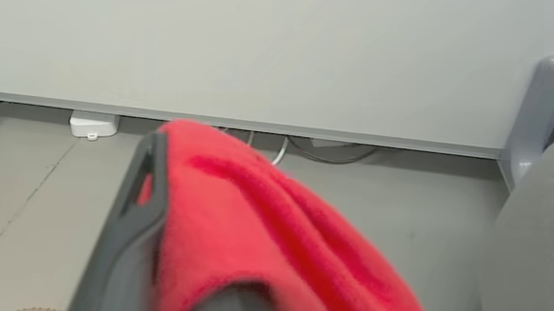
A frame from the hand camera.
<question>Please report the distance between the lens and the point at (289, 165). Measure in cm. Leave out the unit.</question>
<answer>83.4</answer>
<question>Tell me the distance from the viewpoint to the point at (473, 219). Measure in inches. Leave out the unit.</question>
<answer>30.4</answer>
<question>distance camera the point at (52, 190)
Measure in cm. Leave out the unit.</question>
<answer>75.0</answer>
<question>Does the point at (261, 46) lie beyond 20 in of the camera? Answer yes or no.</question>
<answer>Yes.</answer>
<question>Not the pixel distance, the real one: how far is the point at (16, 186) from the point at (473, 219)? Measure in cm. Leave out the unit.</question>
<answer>74.2</answer>
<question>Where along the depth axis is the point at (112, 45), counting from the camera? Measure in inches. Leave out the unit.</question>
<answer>28.8</answer>
